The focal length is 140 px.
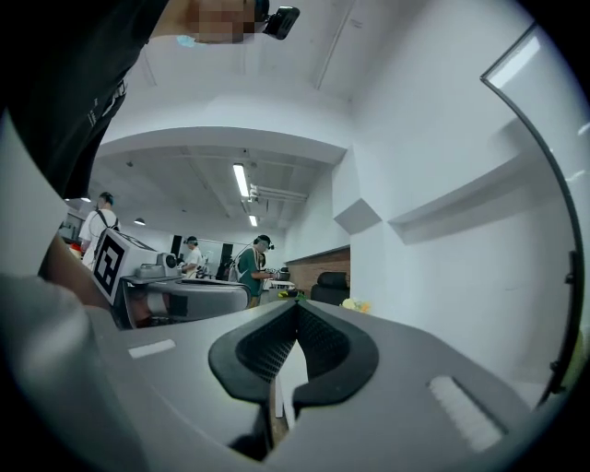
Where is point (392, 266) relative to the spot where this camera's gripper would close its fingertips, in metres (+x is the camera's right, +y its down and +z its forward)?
(0.597, 0.150, 0.630)

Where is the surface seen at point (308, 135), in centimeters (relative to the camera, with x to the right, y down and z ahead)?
(10.6, -79.5, 98.5)

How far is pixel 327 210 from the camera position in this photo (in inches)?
75.85

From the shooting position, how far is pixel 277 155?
95.06 inches

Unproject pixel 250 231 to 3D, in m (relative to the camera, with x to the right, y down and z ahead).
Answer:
(-1.638, -0.065, 4.938)

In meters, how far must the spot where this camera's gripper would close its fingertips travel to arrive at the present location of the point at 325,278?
1.462

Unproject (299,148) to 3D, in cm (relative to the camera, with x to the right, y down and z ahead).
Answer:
(3.3, -72.4, 108.2)

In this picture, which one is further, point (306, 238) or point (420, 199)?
point (306, 238)

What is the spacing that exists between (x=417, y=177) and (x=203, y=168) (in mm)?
3742

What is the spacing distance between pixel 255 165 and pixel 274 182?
2.846 ft

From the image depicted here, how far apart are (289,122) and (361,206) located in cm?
90.9

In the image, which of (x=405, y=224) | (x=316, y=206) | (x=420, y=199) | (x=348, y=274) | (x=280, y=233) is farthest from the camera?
(x=280, y=233)

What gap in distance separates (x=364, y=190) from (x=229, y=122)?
1.165 metres

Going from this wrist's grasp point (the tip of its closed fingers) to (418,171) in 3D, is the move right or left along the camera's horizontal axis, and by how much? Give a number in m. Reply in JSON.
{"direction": "right", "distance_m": 0.697}

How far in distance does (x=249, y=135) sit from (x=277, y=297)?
196.3cm

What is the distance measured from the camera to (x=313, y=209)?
8.398 feet

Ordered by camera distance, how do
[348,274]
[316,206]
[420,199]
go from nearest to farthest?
[420,199], [348,274], [316,206]

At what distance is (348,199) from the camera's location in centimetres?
98.2

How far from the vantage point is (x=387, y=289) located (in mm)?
709

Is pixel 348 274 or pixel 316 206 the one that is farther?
pixel 316 206

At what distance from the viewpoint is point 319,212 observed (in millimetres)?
2251

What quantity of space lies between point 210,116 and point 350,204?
1369 millimetres

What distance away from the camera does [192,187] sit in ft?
11.236

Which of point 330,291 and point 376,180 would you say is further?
point 330,291

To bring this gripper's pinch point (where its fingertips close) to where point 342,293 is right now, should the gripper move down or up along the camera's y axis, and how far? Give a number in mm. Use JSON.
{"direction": "down", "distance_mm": 533}

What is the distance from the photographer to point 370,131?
0.984 meters

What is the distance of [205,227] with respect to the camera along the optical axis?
4.600m
